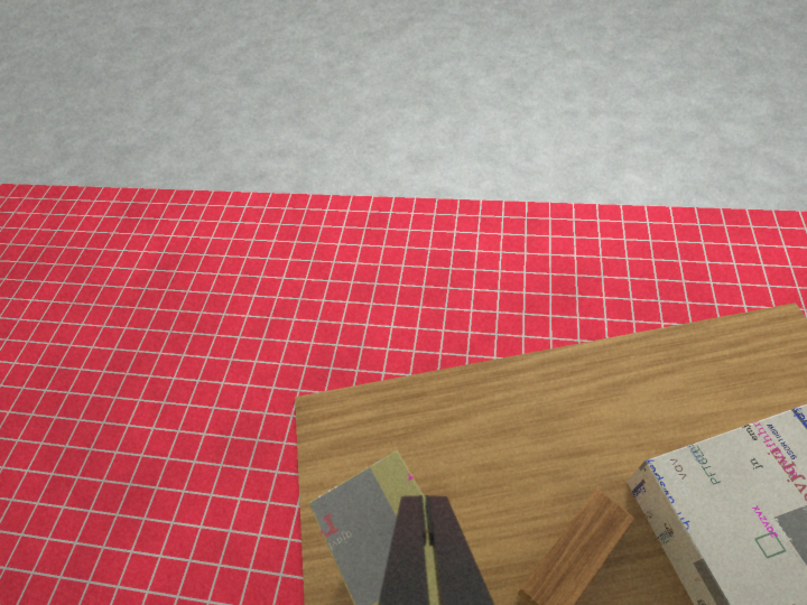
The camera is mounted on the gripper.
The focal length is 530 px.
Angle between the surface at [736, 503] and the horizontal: 0 degrees
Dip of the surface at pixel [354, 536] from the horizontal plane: 0 degrees
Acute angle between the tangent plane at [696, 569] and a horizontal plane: 90 degrees
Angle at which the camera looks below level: 55 degrees
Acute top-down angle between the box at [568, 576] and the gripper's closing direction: 46 degrees
